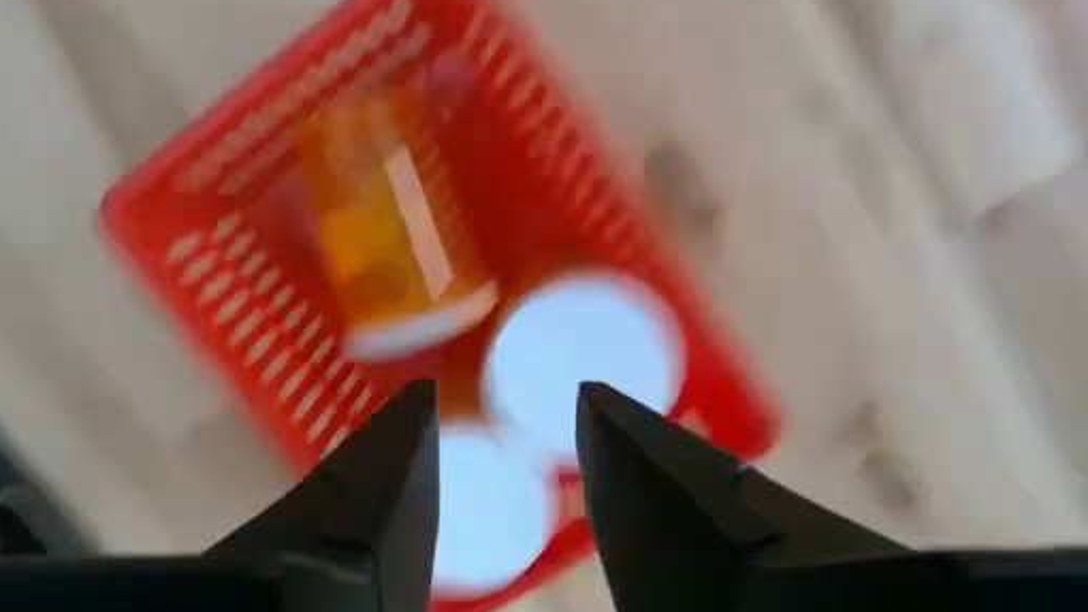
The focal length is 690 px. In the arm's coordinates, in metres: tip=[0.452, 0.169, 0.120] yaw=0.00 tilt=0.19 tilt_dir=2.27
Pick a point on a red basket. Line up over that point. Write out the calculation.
Red basket: at (440, 242)
Spot straight below the gripper: (521, 317)
Offset right in the image ≈ -0.022 m
Offset up in the image ≈ 0.014 m
Image right, in the arm's axes = (cos(yaw), sin(yaw)) = (cos(0.00), sin(0.00)) = (1.000, 0.000)
Image up, in the arm's axes = (-sin(yaw), cos(yaw)) = (0.000, 1.000)
Move = offset right × image right + offset up × image up = -0.022 × (1.000, 0.000) + 0.014 × (0.000, 1.000) = (-0.022, 0.014) m
Goal = tip + move = (0.452, 0.169) + (-0.022, 0.014) = (0.430, 0.183) m
Length of the move = √((-0.022)² + 0.014²) = 0.026 m
Lined up before moving (within 0.02 m)? 0.026 ≥ 0.02, so no
